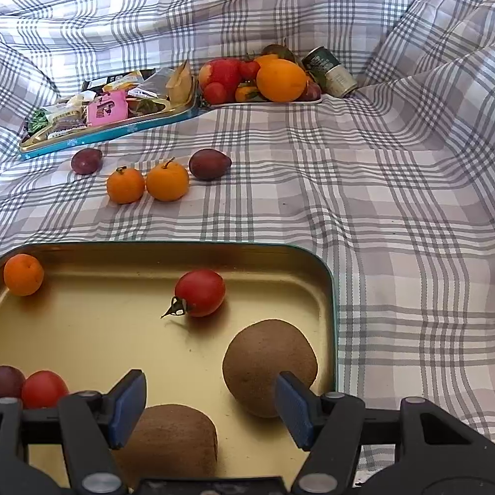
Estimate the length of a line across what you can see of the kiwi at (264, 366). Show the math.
Actual size ≈ 5.3 cm
Edges: (233, 395), (302, 334)
Size in the image = √((302 - 233)² + (395 - 334)²) = 92 px
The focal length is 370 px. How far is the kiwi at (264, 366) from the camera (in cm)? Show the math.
Depth = focal length × actual size / size in the image = 370 × 5.3 / 92 = 21.3 cm
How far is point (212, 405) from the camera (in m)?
0.23
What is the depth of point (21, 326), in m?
0.29
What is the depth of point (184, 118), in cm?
49.3
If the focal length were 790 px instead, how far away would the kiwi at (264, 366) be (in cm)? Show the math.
Depth = focal length × actual size / size in the image = 790 × 5.3 / 92 = 45.5 cm
